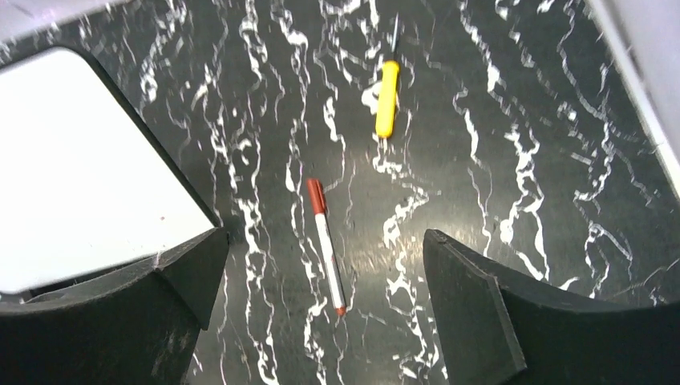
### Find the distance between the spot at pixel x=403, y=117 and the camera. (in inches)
About 14.7 in.

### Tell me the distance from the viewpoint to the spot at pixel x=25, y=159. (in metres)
About 0.293 m.

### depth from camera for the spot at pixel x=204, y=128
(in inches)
About 17.1 in.

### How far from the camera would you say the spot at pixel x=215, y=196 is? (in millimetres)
About 404 mm.

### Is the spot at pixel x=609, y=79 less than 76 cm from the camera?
Yes.

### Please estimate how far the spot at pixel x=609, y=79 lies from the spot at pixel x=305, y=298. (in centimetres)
About 36.6 cm.

